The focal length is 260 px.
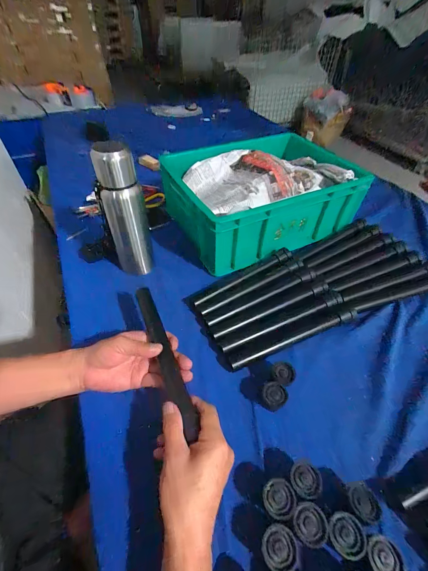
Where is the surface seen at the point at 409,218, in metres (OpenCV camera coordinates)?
(0.484, -0.167, 0.646)

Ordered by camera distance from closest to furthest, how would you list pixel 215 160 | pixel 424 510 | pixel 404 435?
pixel 424 510 → pixel 404 435 → pixel 215 160

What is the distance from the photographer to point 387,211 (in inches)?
25.94

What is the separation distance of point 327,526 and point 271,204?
1.467 ft

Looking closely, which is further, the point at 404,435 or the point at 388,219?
the point at 388,219

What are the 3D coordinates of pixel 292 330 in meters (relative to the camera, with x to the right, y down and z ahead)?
(0.133, 0.077, 0.443)

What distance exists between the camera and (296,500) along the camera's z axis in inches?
11.21

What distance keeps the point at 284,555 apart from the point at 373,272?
0.485m

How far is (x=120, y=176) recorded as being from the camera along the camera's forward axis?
15.90 inches

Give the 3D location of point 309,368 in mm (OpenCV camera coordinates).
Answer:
(151, 132, 414)

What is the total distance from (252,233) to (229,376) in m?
0.271

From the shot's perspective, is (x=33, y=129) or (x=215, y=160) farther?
(x=33, y=129)

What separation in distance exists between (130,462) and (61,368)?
0.158 meters

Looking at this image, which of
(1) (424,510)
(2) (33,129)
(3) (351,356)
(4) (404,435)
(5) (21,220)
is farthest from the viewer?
(2) (33,129)

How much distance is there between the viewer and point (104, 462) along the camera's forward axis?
351mm

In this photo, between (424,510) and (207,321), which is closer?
(424,510)

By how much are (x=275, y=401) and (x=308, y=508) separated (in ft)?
0.379

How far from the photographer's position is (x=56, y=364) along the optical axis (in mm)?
351

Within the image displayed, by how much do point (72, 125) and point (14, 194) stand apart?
528 millimetres

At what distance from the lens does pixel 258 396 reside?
372mm

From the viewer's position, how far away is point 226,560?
10.68 inches

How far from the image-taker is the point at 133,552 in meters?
0.294

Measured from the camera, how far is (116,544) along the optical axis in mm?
300
